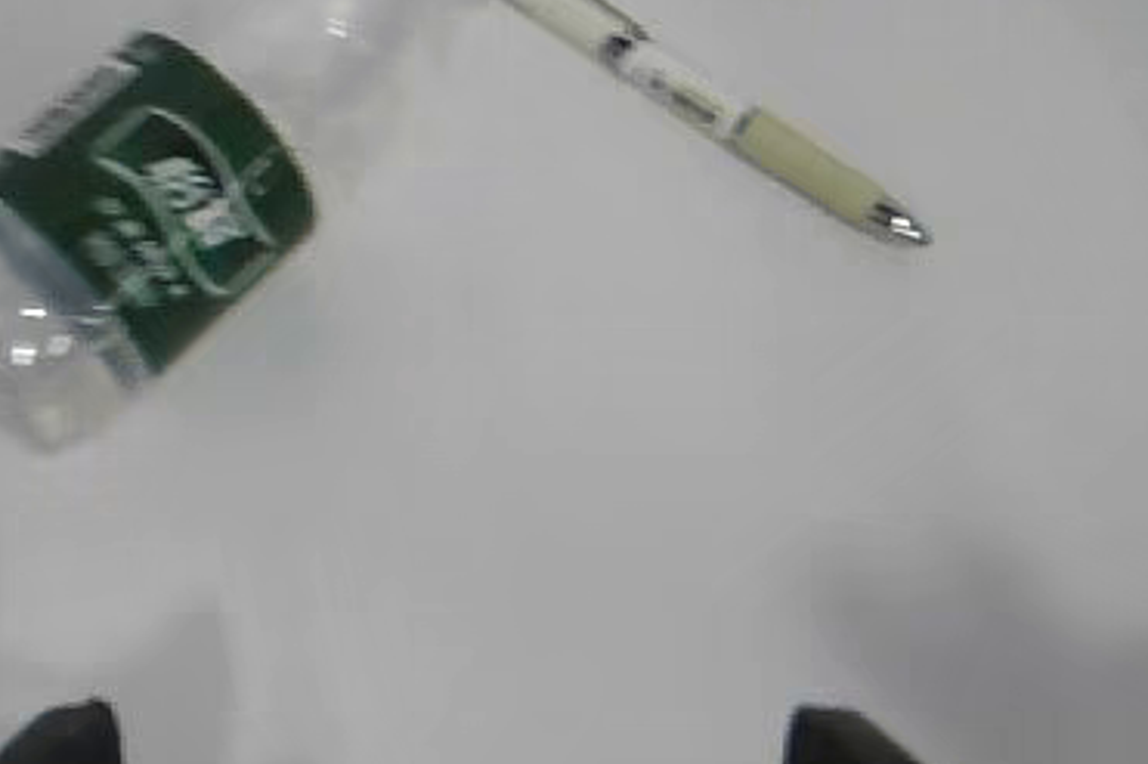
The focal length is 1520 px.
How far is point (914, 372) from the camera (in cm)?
36.8
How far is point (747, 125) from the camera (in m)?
0.38
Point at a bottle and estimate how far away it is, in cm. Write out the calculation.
Pixel: (109, 233)
Edge pixels: (134, 37), (312, 227)
Apparent span = √((312 − 134)² + (227 − 37)²) = 260 px
Real span ≈ 5.5 cm
Distance from the camera = focal length × real span ÷ apparent span = 1520 × 5.5 ÷ 260 = 32.2 cm
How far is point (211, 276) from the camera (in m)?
0.32
